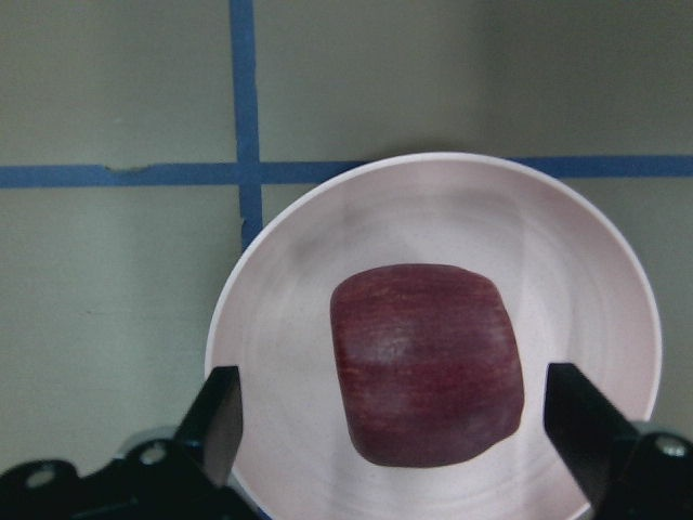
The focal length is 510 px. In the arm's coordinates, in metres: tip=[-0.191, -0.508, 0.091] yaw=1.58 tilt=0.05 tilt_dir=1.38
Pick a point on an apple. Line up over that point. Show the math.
Apple: at (425, 379)
Where the gripper would land: (390, 376)
Gap right in the image ≈ 0.011 m
Gap up in the image ≈ -0.001 m
Image right, in the arm's axes = (cos(yaw), sin(yaw)) = (cos(1.58), sin(1.58)) = (-0.009, 1.000)
Image up, in the arm's axes = (-sin(yaw), cos(yaw)) = (-1.000, -0.009)
Move = gap right * image right + gap up * image up = 0.011 * (-0.009, 1.000) + (-0.001) * (-1.000, -0.009) = (0.001, 0.011) m
New position = tip + move = (-0.191, -0.508) + (0.001, 0.011) = (-0.190, -0.497) m
Length of the move = sqrt(0.001^2 + 0.011^2) = 0.011 m
Lined up already (within 0.02 m)? 0.011 < 0.02, so yes
